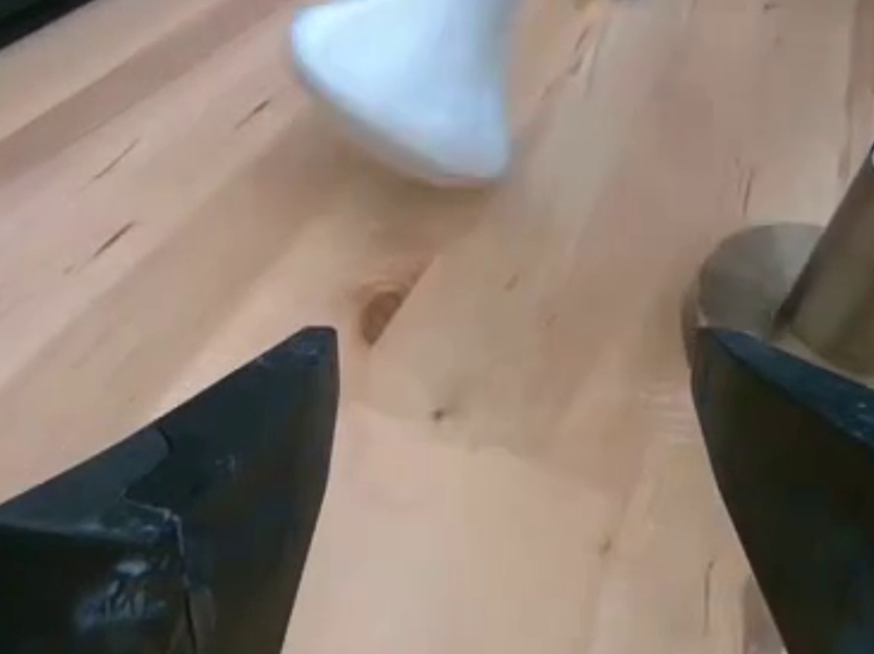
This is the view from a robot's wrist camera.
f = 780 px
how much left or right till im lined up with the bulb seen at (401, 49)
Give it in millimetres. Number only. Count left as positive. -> 28
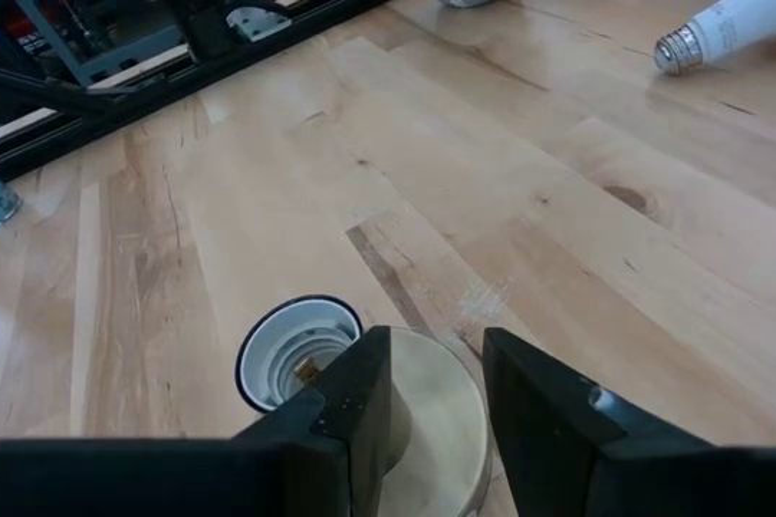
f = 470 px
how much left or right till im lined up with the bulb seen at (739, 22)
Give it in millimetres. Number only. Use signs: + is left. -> -193
